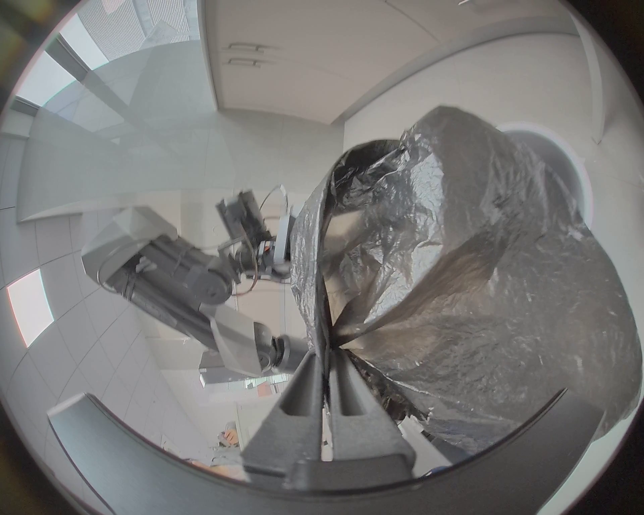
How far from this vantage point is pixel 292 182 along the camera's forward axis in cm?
94.2

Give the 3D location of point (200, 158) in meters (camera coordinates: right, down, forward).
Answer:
(-0.626, -0.517, 0.714)

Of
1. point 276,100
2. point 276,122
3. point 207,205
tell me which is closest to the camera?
point 276,100

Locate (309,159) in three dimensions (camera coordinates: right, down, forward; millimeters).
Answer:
(-70, -583, 943)

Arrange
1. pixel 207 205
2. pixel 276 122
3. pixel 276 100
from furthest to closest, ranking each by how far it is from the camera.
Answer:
pixel 207 205 → pixel 276 122 → pixel 276 100

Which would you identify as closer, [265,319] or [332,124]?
[332,124]

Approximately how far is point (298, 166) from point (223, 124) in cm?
48.5

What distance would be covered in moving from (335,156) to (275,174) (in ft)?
1.301

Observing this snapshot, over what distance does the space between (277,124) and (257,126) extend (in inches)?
4.51

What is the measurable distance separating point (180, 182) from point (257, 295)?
6.513 feet

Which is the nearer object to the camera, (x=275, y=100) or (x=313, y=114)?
(x=275, y=100)

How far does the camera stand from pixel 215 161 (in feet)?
2.458

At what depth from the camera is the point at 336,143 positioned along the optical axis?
0.980m

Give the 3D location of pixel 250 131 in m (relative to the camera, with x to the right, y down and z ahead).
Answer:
(-0.382, -0.685, 0.776)

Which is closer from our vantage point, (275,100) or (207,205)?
(275,100)

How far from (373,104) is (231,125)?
0.760 meters

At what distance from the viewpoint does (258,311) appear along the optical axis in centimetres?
251.8

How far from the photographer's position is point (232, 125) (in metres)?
0.728

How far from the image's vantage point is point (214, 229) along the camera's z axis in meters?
2.327

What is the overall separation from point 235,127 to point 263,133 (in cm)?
15.8

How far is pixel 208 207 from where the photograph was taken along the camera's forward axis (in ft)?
7.291

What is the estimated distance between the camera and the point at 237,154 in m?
0.785

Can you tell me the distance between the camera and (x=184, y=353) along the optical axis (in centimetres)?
239.3
